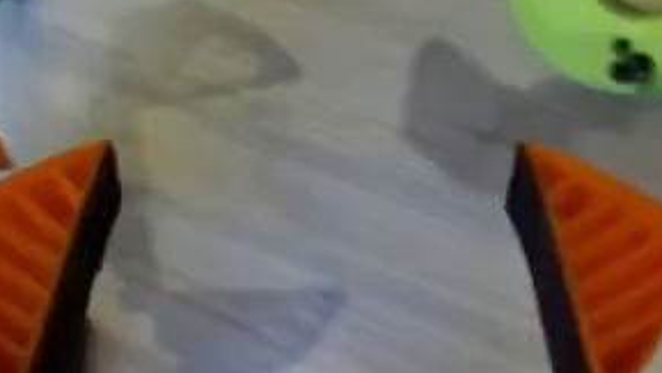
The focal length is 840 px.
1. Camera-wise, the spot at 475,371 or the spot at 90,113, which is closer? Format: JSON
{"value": "spot at 475,371"}
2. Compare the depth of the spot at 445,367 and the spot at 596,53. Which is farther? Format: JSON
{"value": "spot at 445,367"}
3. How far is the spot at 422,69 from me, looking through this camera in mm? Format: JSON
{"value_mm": 327}
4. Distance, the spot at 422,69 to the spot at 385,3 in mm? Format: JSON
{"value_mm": 30}
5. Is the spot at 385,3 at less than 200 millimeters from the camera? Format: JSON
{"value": false}
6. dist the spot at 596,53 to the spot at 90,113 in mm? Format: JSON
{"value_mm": 249}
